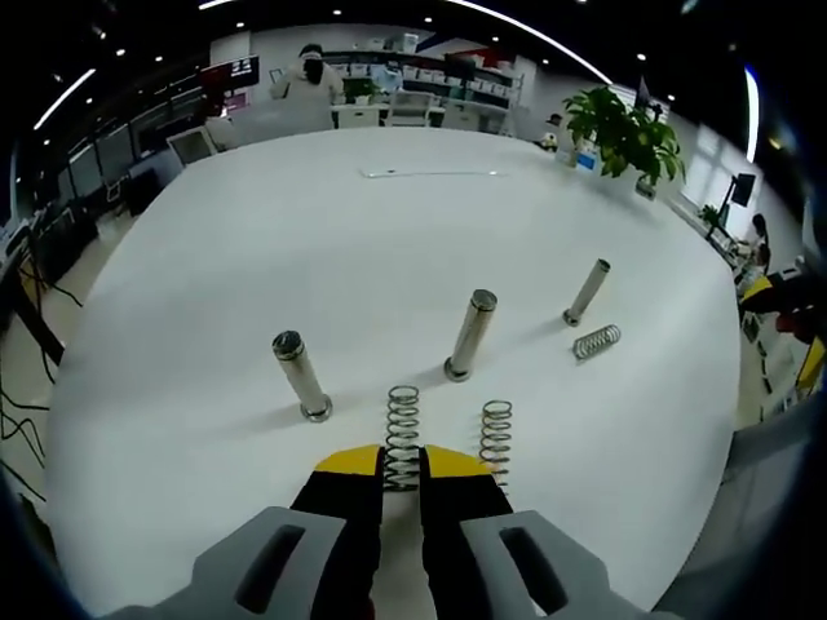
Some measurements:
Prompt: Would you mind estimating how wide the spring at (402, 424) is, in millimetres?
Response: 16 mm

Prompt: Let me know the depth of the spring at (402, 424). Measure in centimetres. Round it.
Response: 13 cm

